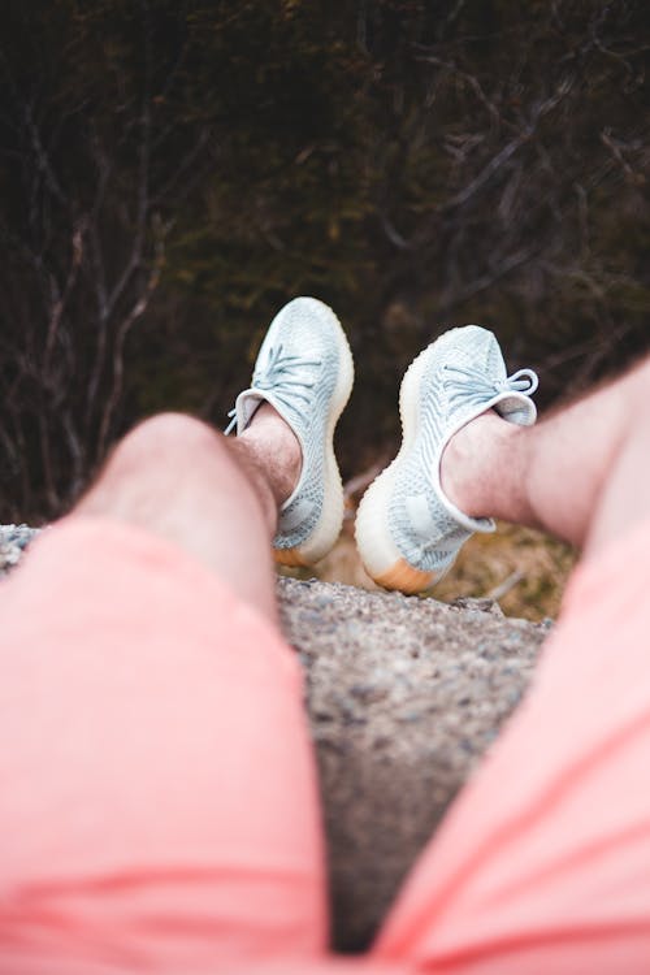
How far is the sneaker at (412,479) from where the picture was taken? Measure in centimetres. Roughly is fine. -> 110 centimetres
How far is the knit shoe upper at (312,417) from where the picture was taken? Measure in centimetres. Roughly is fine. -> 117 centimetres
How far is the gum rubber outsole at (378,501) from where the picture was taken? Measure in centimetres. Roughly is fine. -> 112 centimetres
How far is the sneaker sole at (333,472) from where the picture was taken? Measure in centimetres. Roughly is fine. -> 118 centimetres
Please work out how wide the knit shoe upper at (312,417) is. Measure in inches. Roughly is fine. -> 4 inches
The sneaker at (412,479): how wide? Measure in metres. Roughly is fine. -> 0.11 metres
